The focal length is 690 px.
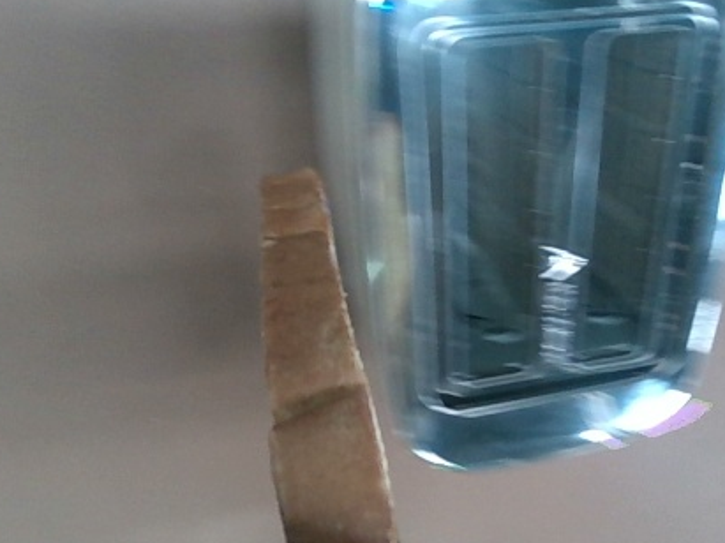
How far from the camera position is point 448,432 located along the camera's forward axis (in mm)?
299

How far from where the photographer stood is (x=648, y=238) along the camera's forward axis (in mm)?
289

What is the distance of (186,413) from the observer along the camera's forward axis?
484 mm

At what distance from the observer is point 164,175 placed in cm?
41.5

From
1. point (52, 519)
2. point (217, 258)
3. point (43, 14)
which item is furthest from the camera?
point (52, 519)

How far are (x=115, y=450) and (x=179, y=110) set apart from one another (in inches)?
9.66

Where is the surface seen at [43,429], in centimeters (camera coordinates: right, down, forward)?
(-21.7, 10.8, 47.1)

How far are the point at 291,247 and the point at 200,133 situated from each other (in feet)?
0.835

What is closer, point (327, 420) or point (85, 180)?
point (327, 420)

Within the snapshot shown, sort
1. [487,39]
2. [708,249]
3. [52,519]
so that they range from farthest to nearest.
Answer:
[52,519], [708,249], [487,39]

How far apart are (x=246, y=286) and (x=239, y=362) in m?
0.058

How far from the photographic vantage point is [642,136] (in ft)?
0.886

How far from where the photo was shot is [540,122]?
0.822 feet

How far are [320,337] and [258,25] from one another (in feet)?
0.950

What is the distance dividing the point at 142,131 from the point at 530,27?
0.825ft

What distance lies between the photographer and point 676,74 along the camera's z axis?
0.831 feet

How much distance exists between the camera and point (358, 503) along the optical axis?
127mm

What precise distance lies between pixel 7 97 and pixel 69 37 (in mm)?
48

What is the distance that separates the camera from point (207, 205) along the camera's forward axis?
0.426 metres

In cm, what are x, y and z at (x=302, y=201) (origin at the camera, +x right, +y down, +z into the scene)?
(-1.7, -2.0, 20.0)

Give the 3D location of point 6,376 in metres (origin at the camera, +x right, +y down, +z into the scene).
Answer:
(-0.231, 0.068, 0.451)

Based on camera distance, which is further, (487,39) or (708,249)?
(708,249)

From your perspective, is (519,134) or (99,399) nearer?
(519,134)
